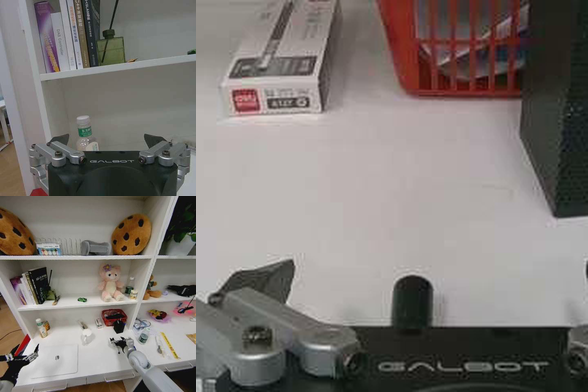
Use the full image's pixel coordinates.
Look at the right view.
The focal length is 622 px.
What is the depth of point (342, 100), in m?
0.379
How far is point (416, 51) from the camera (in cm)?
35.3
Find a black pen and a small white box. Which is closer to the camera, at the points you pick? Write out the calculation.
Black pen: pixel (414, 297), depth ≈ 22.7 cm
Small white box: pixel (280, 52), depth ≈ 38.6 cm
Comparison: 22.7 < 38.6
Closer: black pen
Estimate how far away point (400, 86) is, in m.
0.390
